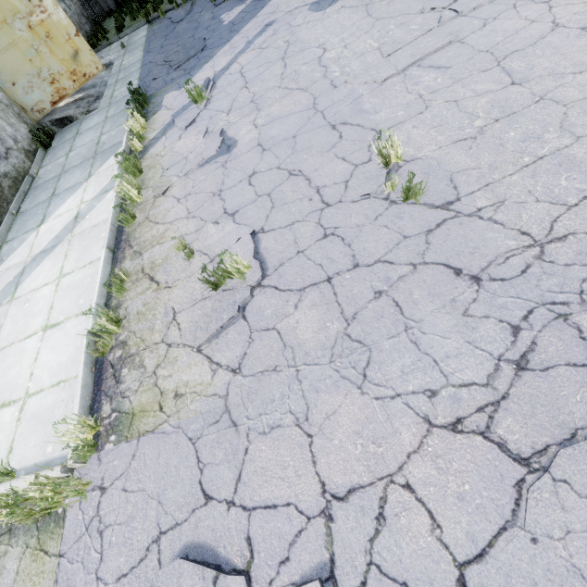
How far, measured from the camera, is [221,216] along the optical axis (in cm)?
429

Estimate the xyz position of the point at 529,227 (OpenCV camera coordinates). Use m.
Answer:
(2.15, -0.60, 2.71)

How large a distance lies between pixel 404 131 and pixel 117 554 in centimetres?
541

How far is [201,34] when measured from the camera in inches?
377

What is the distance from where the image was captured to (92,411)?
128 inches

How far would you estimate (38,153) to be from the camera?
8286mm

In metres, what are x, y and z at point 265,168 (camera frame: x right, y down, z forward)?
(-0.44, -1.91, 4.54)

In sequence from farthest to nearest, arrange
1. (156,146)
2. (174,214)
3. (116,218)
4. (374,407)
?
(156,146), (116,218), (174,214), (374,407)

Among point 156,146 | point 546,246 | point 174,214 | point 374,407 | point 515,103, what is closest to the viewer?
point 374,407

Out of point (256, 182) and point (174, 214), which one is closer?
point (256, 182)

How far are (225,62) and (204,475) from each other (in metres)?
9.00

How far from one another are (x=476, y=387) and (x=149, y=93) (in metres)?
10.2

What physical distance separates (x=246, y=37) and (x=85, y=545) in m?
10.6

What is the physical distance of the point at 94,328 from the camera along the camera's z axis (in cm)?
353

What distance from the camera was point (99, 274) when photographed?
4.29 metres

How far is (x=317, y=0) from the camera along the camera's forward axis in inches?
301

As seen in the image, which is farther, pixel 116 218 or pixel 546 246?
pixel 116 218

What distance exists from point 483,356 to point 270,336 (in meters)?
1.84

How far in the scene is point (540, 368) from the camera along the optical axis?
2.14m

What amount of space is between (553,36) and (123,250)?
674cm

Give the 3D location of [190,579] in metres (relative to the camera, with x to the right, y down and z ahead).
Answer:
(-0.73, 2.03, 2.10)

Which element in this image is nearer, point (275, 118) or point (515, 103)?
point (515, 103)

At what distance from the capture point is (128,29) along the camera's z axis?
47.0ft
